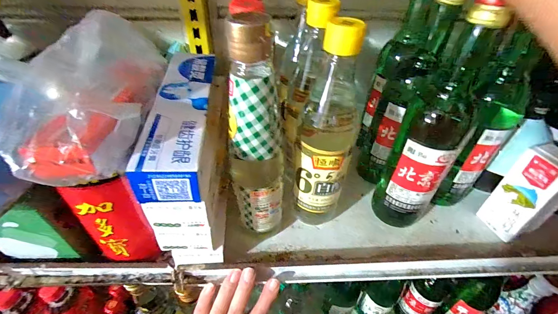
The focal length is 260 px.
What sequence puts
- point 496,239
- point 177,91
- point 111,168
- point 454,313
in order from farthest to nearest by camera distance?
point 454,313
point 496,239
point 177,91
point 111,168

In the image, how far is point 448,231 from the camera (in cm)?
35.3

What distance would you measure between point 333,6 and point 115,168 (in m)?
0.243

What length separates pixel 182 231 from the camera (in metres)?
0.255

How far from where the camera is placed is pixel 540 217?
0.300m

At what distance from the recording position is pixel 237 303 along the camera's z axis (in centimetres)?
30.5

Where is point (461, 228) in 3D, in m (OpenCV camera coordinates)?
(0.249, 0.097, 0.359)

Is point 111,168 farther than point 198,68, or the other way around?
point 198,68

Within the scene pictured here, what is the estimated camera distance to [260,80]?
203 millimetres

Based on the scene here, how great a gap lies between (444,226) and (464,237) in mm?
25

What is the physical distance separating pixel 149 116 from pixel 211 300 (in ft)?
0.724

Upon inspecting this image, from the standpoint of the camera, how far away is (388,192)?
1.077ft

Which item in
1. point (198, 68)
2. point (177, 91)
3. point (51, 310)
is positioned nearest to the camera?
point (177, 91)

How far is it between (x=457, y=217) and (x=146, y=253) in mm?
412

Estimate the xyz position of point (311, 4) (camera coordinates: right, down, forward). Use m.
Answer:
(0.032, -0.149, 0.257)

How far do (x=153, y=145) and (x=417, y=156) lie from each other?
0.835 feet

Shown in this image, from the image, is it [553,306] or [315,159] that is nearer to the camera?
[315,159]

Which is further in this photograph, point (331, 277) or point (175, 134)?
point (331, 277)

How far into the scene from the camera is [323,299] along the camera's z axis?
22.89 inches

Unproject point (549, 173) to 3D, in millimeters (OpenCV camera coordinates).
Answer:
(289, 18, 281)

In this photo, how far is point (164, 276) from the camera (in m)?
0.321

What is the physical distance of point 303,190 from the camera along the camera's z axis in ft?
1.031

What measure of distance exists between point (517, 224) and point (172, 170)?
397 millimetres
